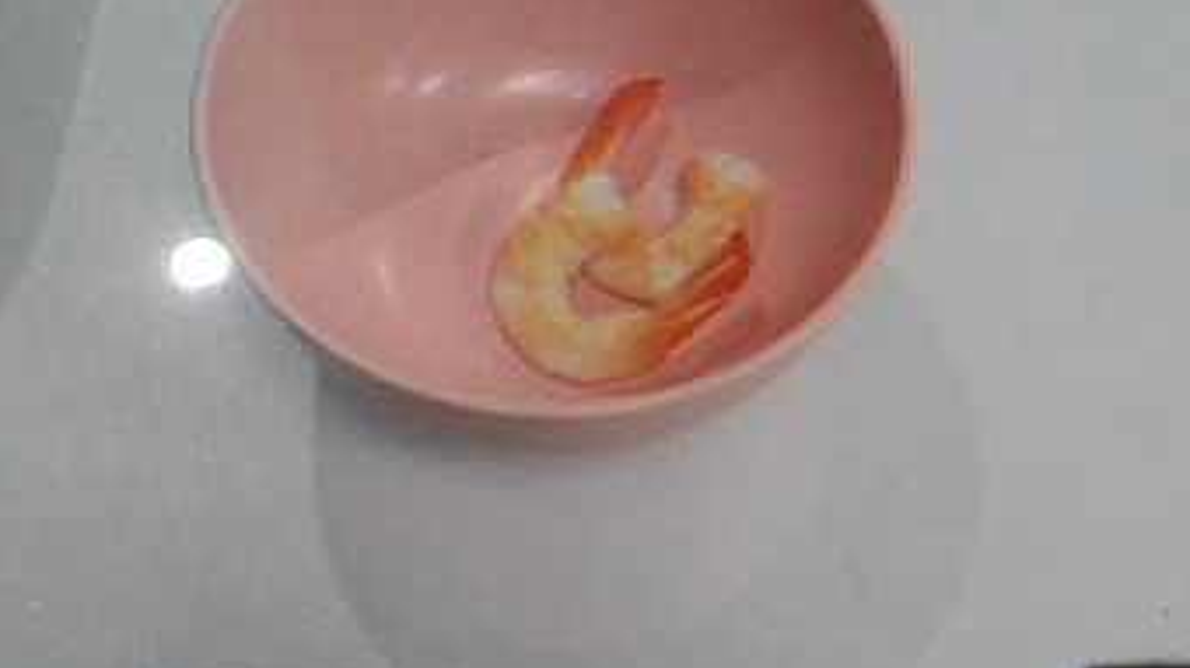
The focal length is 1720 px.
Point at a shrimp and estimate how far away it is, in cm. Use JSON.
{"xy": [579, 222], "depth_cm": 35.6}
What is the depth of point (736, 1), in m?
0.363
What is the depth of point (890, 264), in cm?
37.7
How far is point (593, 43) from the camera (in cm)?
37.5
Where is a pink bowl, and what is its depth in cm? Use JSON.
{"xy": [407, 64], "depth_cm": 36.3}
